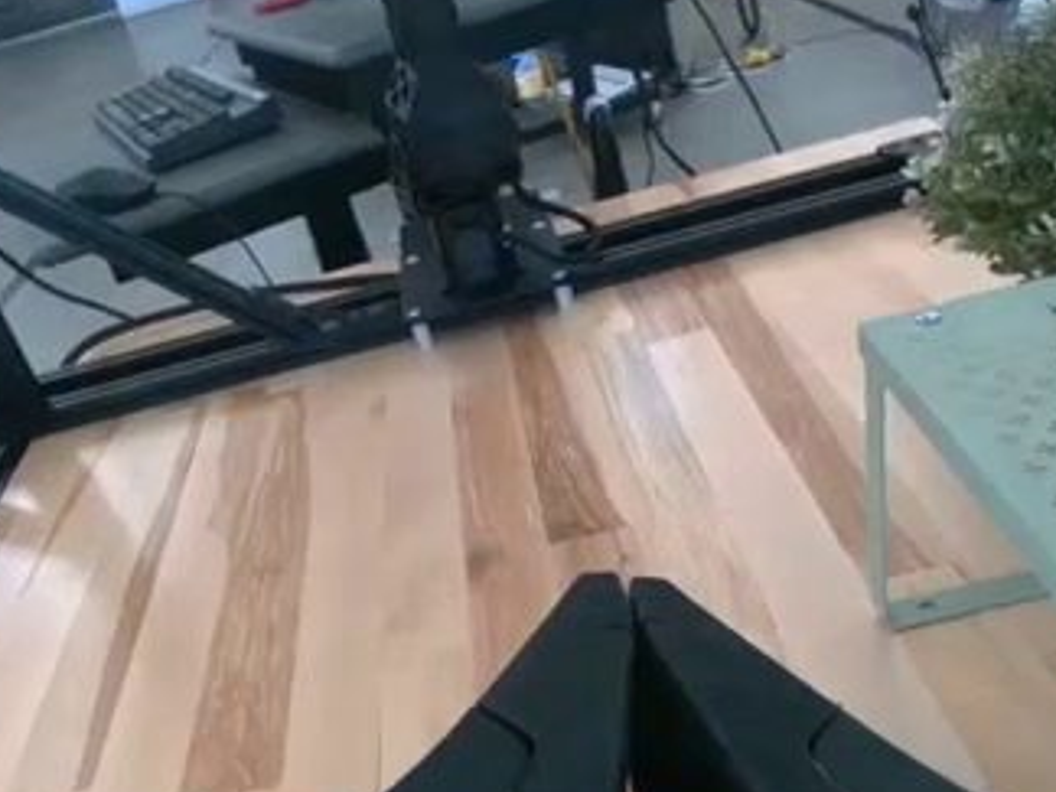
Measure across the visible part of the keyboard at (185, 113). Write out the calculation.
Real size ≈ 15.8 cm
Opposite edges: (113, 140), (254, 88)
Size in the image = √((254 - 113)² + (140 - 88)²) = 150 px
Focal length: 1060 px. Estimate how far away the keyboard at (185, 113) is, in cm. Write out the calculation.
Depth = focal length × real size / size in the image = 1060 × 15.8 / 150 = 111.7 cm
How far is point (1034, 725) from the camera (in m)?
0.375
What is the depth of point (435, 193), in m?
0.741
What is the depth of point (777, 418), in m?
0.574
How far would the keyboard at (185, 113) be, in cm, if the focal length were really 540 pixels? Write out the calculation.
Depth = focal length × real size / size in the image = 540 × 15.8 / 150 = 56.9 cm
